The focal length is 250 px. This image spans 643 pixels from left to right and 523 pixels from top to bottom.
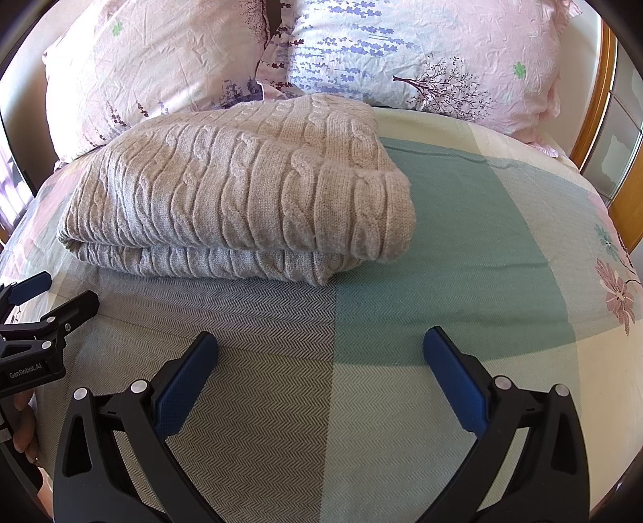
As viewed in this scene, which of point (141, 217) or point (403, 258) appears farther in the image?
point (403, 258)

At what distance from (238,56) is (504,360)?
0.410 m

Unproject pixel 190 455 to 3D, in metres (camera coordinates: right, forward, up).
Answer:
(-0.062, 0.078, -0.092)

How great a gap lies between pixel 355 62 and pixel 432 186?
0.659 ft

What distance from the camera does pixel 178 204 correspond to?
9.4 centimetres

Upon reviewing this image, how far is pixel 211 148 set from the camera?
4.14 inches

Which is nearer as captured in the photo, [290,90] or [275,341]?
[275,341]

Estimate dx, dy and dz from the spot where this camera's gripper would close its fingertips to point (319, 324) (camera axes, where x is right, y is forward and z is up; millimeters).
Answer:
(-1, -10, 5)

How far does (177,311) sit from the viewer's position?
0.400 ft

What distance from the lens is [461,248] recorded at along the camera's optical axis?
0.145 metres

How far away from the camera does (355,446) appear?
0.278ft

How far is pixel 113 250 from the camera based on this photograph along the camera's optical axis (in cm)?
12.2

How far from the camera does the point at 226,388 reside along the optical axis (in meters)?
0.100

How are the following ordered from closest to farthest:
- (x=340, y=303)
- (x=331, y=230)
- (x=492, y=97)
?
(x=331, y=230), (x=340, y=303), (x=492, y=97)

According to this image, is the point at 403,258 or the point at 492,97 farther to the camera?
the point at 492,97

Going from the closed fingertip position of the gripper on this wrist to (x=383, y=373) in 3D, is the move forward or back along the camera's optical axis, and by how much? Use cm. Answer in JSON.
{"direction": "back", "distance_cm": 2.5}

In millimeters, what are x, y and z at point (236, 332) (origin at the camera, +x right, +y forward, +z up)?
(-43, 116, -36)

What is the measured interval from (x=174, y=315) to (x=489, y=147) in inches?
14.05

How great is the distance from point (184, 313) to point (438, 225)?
171 mm

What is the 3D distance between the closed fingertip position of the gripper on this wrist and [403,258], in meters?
0.063

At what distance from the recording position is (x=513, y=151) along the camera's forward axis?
0.226 m

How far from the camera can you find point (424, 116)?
26.2cm

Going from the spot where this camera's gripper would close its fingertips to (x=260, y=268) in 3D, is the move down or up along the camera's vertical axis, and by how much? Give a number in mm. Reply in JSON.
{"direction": "up", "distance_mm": 33}

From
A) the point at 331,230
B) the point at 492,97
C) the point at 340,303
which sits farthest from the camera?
the point at 492,97

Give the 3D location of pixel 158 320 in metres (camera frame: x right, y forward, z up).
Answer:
(-0.094, 0.118, -0.035)

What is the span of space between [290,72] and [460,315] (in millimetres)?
352
